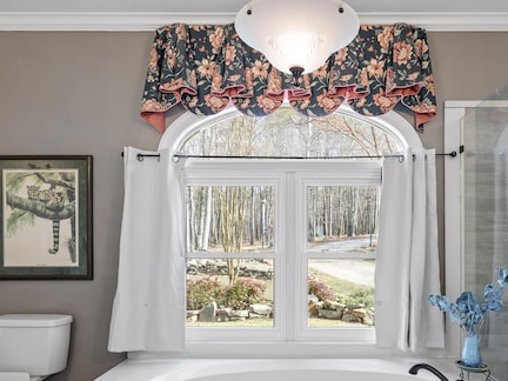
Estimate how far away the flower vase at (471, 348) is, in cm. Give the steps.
Edges: (470, 333), (473, 367)
True span ≈ 16.6 cm
Span in pixels = √((473 - 470)² + (367 - 333)²) = 34 px
Focal length ≈ 440 px
Distance from the camera = focal length · true span / span in pixels = 440 · 16.6 / 34 = 214.8 cm
